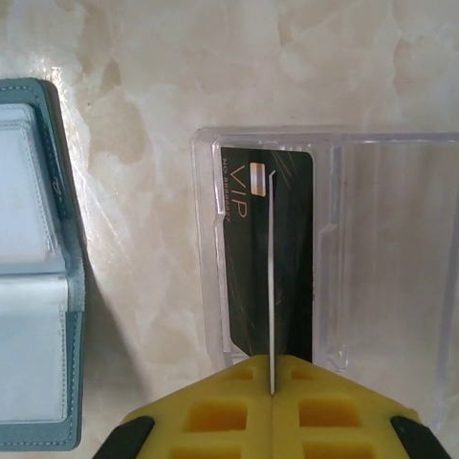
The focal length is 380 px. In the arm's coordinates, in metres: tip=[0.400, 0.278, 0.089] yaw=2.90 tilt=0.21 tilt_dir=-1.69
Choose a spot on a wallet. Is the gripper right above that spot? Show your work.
Wallet: at (24, 253)
Spot straight below the gripper: (276, 271)
Error right in the picture ≈ -0.108 m
Error up in the picture ≈ 0.011 m
Picture right, in the arm's axes = (cos(yaw), sin(yaw)) = (cos(2.90), sin(2.90)) = (-0.971, 0.239)
Picture up, in the arm's axes = (-sin(yaw), cos(yaw)) = (-0.239, -0.971)
Move = error right × picture right + error up × picture up = -0.108 × (-0.971, 0.239) + 0.011 × (-0.239, -0.971) = (0.102, -0.036) m
New position = tip + move = (0.400, 0.278) + (0.102, -0.036) = (0.502, 0.242) m
Length of the move = √(0.102² + (-0.036)²) = 0.108 m
Lined up (within 0.02 m)? 0.108 ≥ 0.02, so no
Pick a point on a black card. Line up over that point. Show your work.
Black card: at (247, 166)
Spot straight below the gripper: (276, 271)
Error right in the picture ≈ -0.010 m
Error up in the picture ≈ 0.048 m
Picture right, in the arm's axes = (cos(yaw), sin(yaw)) = (cos(2.90), sin(2.90)) = (-0.971, 0.239)
Picture up, in the arm's axes = (-sin(yaw), cos(yaw)) = (-0.239, -0.971)
Move = error right × picture right + error up × picture up = -0.010 × (-0.971, 0.239) + 0.048 × (-0.239, -0.971) = (-0.002, -0.049) m
New position = tip + move = (0.400, 0.278) + (-0.002, -0.049) = (0.398, 0.229) m
Length of the move = √((-0.002)² + (-0.049)²) = 0.049 m
Already lined up (within 0.02 m)? 0.049 ≥ 0.02, so no
